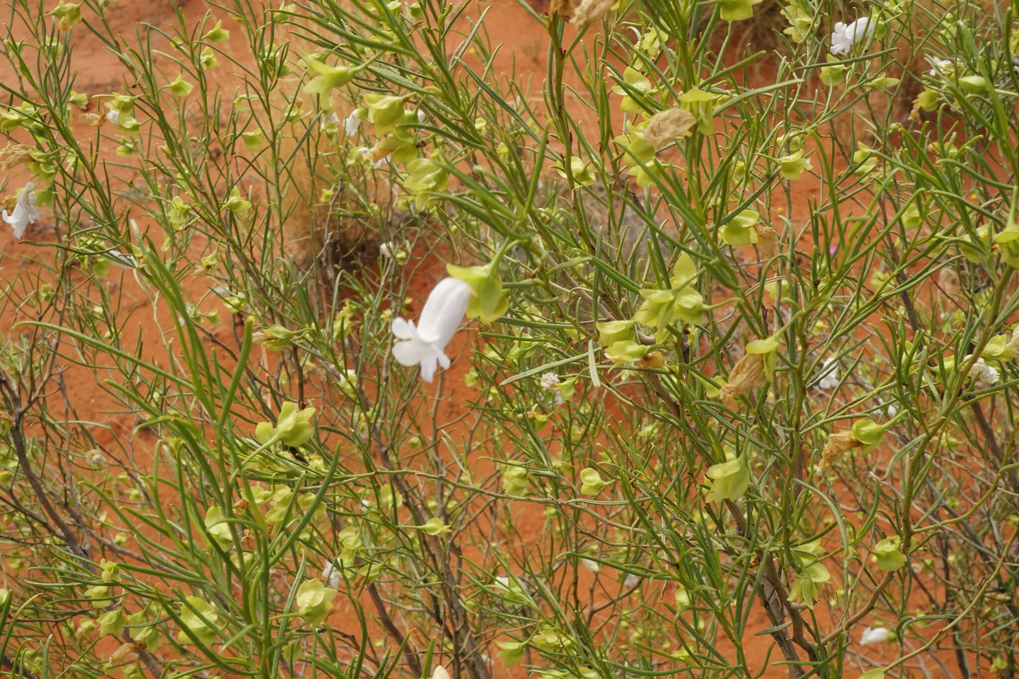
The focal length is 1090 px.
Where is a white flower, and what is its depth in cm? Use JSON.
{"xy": [432, 328], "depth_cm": 26.9}
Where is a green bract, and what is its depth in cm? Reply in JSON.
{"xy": [483, 290], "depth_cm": 26.4}
